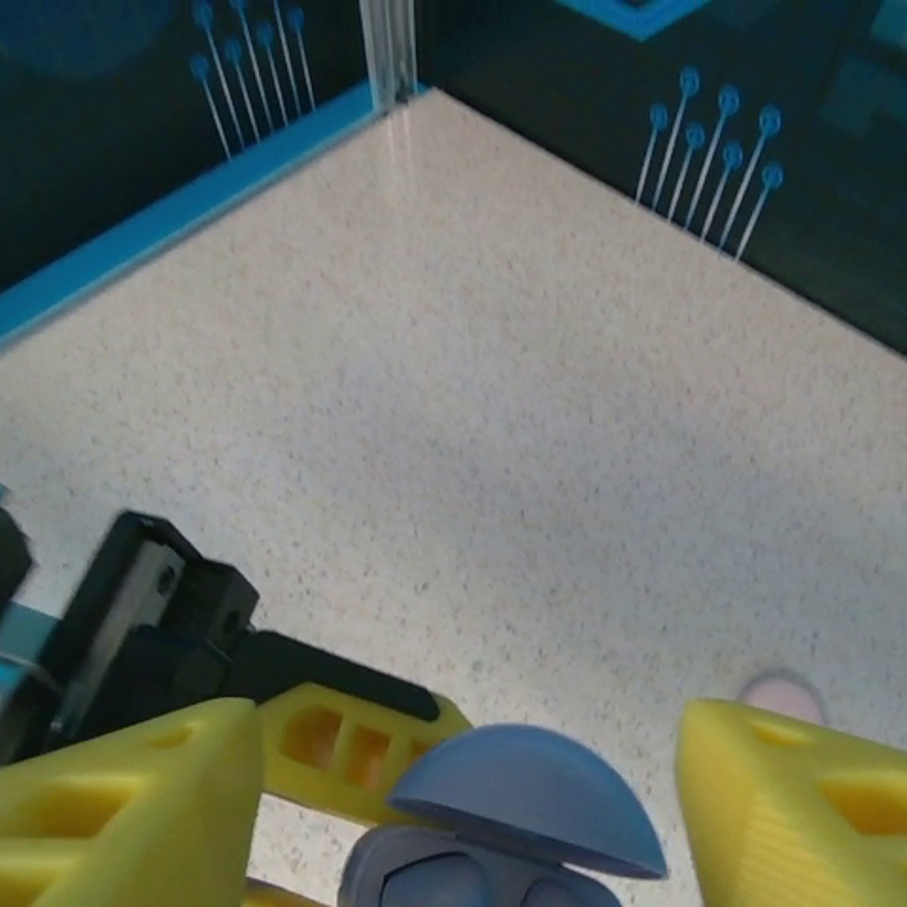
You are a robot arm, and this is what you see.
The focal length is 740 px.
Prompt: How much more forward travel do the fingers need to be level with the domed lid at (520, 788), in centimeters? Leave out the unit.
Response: 1.0

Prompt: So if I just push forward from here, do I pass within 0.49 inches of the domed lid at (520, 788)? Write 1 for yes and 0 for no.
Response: 0

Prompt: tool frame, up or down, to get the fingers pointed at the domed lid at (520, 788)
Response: down

